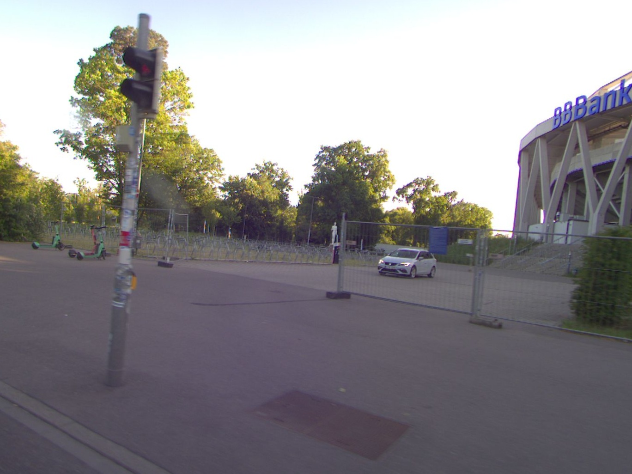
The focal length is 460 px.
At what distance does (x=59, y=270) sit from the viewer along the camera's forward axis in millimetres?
12397

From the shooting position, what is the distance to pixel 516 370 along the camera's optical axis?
668 centimetres

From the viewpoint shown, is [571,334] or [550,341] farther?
[571,334]

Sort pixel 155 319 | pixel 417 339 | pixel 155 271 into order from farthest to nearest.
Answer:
pixel 155 271, pixel 417 339, pixel 155 319

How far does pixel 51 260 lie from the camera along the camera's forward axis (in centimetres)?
1488

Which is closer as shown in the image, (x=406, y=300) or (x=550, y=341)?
(x=550, y=341)

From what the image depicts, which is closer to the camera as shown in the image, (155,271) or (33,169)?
(155,271)

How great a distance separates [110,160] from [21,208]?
28.6 m

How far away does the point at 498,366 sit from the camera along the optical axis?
6782 millimetres

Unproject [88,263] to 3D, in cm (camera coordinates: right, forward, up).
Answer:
(-787, 1498, -88)

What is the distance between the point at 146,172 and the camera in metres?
45.2

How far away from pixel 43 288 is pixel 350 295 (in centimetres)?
742

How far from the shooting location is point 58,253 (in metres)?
17.5

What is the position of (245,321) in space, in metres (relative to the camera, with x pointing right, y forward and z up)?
(-1.28, 8.03, -1.45)

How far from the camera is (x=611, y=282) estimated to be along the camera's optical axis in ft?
37.3

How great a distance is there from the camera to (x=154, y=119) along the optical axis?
4085mm

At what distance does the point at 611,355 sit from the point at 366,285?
9.33 meters

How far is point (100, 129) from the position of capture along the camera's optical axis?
44.9 meters

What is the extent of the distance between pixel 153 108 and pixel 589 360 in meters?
7.62

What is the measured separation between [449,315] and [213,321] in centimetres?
604

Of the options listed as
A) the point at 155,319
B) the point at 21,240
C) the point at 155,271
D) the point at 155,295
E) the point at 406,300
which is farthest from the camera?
the point at 21,240

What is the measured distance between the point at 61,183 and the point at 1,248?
90.3 feet

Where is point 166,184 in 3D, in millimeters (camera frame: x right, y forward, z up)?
(-16151, 47721, 5404)
